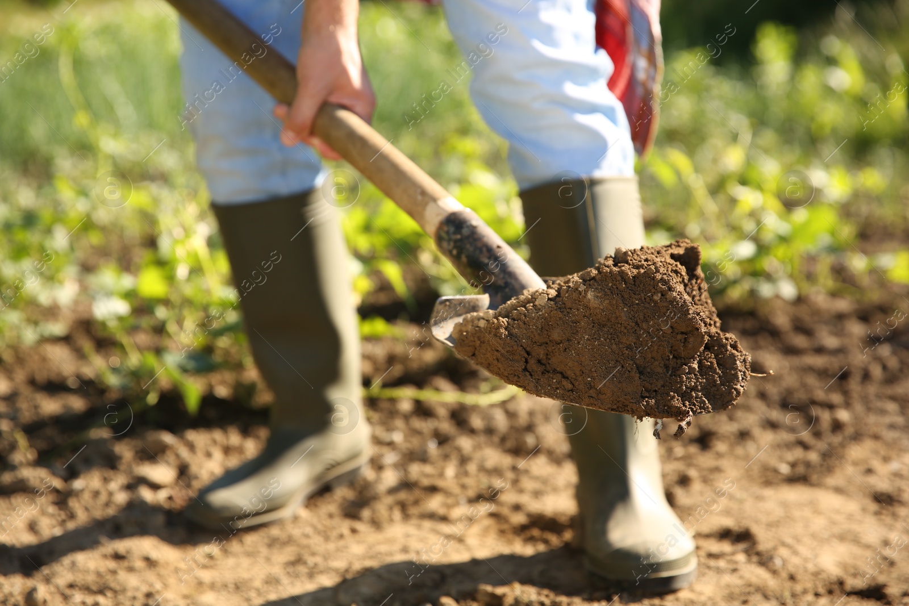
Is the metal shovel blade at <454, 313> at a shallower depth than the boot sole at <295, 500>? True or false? true
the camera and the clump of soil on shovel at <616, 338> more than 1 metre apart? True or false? false
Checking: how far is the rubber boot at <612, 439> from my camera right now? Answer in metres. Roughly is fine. 0.94
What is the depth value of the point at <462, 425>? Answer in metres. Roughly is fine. 1.24
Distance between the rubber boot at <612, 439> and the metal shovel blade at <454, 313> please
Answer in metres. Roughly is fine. 0.18
